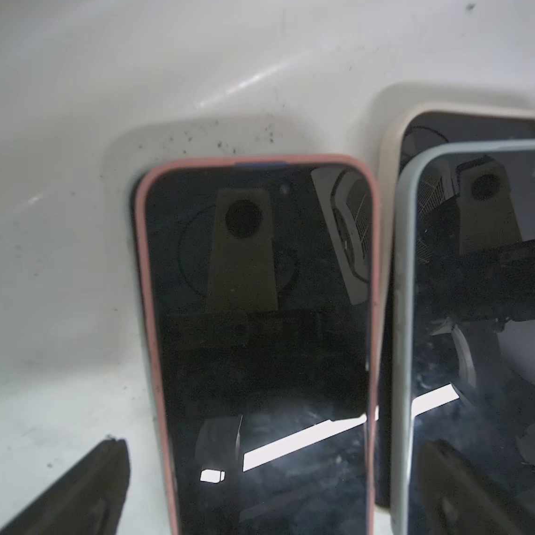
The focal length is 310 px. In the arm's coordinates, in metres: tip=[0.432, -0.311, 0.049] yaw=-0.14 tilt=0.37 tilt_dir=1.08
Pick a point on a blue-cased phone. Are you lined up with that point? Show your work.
Blue-cased phone: at (503, 314)
Spot straight below the gripper: (255, 413)
Gap right in the image ≈ 0.090 m
Gap up in the image ≈ 0.031 m
Image right, in the arm's axes = (cos(yaw), sin(yaw)) = (cos(-0.14), sin(-0.14)) = (0.990, -0.140)
Image up, in the arm's axes = (-sin(yaw), cos(yaw)) = (0.140, 0.990)
Move = gap right × image right + gap up × image up = 0.090 × (0.990, -0.140) + 0.031 × (0.140, 0.990) = (0.093, 0.018) m
New position = tip + move = (0.432, -0.311) + (0.093, 0.018) = (0.525, -0.293) m
Distance to move = √(0.093² + 0.018²) = 0.095 m
Lined up (within 0.02 m)? 0.095 ≥ 0.02, so no
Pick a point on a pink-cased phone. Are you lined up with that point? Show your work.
Pink-cased phone: at (255, 337)
Spot straight below the gripper: (255, 413)
Gap right in the image ≈ 0.000 m
Gap up in the image ≈ 0.025 m
Image right, in the arm's axes = (cos(yaw), sin(yaw)) = (cos(-0.14), sin(-0.14)) = (0.990, -0.140)
Image up, in the arm's axes = (-sin(yaw), cos(yaw)) = (0.140, 0.990)
Move = gap right × image right + gap up × image up = 0.000 × (0.990, -0.140) + 0.025 × (0.140, 0.990) = (0.004, 0.025) m
New position = tip + move = (0.432, -0.311) + (0.004, 0.025) = (0.436, -0.286) m
Distance to move = √(0.004² + 0.025²) = 0.025 m
Lined up (within 0.02 m)? 0.025 ≥ 0.02, so no
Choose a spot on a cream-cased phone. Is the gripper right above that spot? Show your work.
Cream-cased phone: at (485, 119)
Spot straight below the gripper: (255, 413)
Gap right in the image ≈ 0.080 m
Gap up in the image ≈ 0.095 m
Image right, in the arm's axes = (cos(yaw), sin(yaw)) = (cos(-0.14), sin(-0.14)) = (0.990, -0.140)
Image up, in the arm's axes = (-sin(yaw), cos(yaw)) = (0.140, 0.990)
Move = gap right × image right + gap up × image up = 0.080 × (0.990, -0.140) + 0.095 × (0.140, 0.990) = (0.093, 0.083) m
New position = tip + move = (0.432, -0.311) + (0.093, 0.083) = (0.525, -0.228) m
Distance to move = √(0.093² + 0.083²) = 0.125 m
Lined up (within 0.02 m)? 0.125 ≥ 0.02, so no
